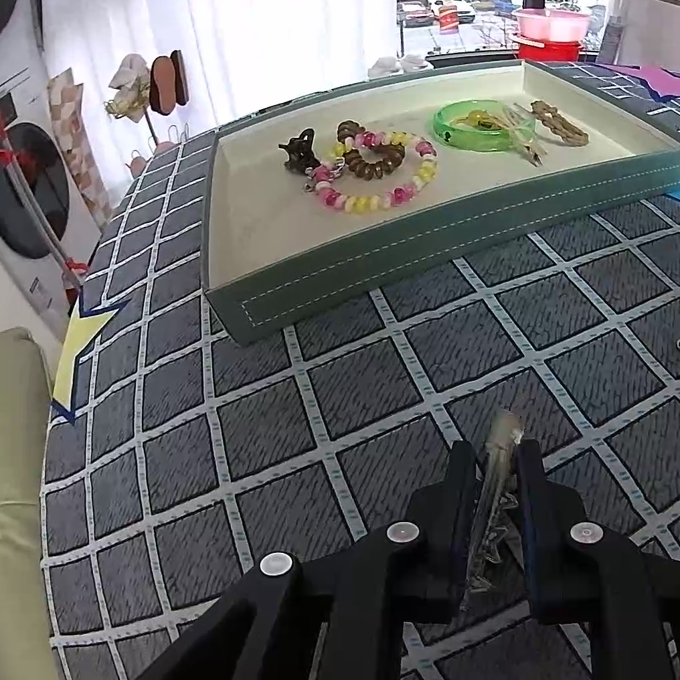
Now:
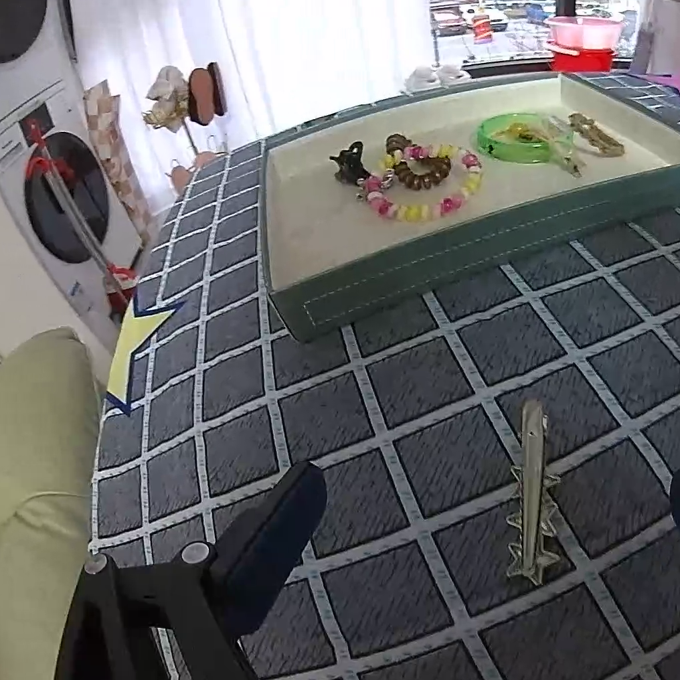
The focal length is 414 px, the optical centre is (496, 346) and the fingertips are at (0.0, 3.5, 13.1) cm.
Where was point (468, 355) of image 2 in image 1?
[417, 357]
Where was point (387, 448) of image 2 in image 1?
[330, 462]
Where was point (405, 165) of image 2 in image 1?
[357, 153]
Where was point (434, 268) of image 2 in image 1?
[382, 262]
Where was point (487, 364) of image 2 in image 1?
[437, 368]
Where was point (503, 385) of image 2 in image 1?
[454, 391]
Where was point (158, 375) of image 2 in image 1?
[101, 380]
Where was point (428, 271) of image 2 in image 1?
[375, 266]
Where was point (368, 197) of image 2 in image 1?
[316, 187]
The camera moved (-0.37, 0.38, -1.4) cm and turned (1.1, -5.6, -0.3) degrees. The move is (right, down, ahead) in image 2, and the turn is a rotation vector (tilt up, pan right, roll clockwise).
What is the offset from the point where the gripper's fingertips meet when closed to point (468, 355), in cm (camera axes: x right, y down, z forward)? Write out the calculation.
Same point in image 1: (417, 357)
Lens distortion: too large to triangulate
Depth by eye ≈ 17.7 cm
Right of the camera = (x - centre x) × depth / focal length = (468 - 496) × 17.7 / 414 = -1.2 cm
Down from the camera = (y - centre y) × depth / focal length = (355 - 346) × 17.7 / 414 = 0.4 cm
From the fingertips = (right, down, depth) - fingertips = (-1.2, 0.4, 17.7) - (0.0, 3.5, 13.1) = (-1.2, -3.1, 4.6) cm
Is that point where the fingertips would close? no
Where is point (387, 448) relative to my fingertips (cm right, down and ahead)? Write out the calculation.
Same point in image 1: (330, 462)
Lens distortion: too large to triangulate
Depth by eye ≈ 15.1 cm
Right of the camera ≈ -4.1 cm
Down from the camera ≈ 3.9 cm
From the fingertips = (right, down, depth) - fingertips = (-4.1, 3.9, 15.1) - (0.0, 3.5, 13.1) = (-4.1, 0.4, 2.0) cm
Is that point where the fingertips would close? no
